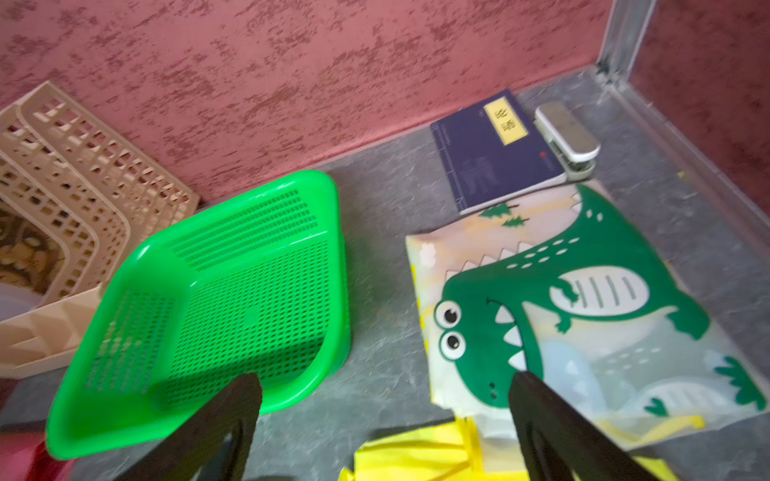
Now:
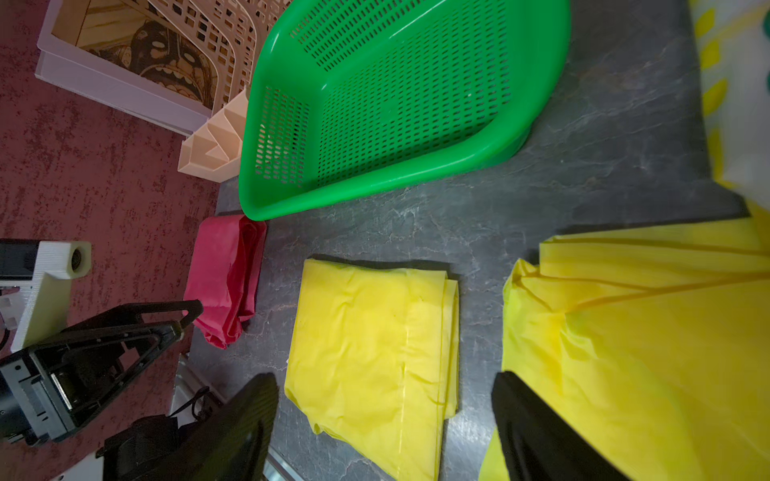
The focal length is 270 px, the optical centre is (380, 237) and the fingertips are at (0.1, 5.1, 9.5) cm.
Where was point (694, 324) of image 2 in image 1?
out of view
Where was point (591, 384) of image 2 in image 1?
out of view
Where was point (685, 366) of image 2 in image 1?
out of view
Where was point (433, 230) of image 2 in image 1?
[280, 439]
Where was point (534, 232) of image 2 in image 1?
[356, 436]
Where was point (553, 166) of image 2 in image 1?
[365, 378]
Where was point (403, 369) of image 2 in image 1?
out of view
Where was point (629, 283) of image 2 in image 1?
out of view
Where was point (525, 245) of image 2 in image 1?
[350, 450]
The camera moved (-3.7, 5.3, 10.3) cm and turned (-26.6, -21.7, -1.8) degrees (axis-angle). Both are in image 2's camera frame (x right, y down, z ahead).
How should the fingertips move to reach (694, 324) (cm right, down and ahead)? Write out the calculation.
In image 1: out of view, so can't triangulate
Estimated depth ≈ 14.7 cm
Right of the camera ≈ 17.2 cm
Down from the camera ≈ 4.4 cm
Offset = (right, down, depth) − fingertips = (17.2, 4.4, 14.7) − (0.1, 5.1, 9.5) = (17.1, -0.7, 5.2) cm
Between the fingers? no
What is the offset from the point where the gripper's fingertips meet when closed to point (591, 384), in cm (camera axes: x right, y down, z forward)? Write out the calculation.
In image 1: out of view, so can't triangulate
Estimated depth ≈ 16.2 cm
Right of the camera ≈ 12.7 cm
Down from the camera ≈ 8.3 cm
Offset = (right, down, depth) − fingertips = (12.7, 8.3, 16.2) − (0.1, 5.1, 9.5) = (12.6, 3.2, 6.7) cm
Between the fingers? no
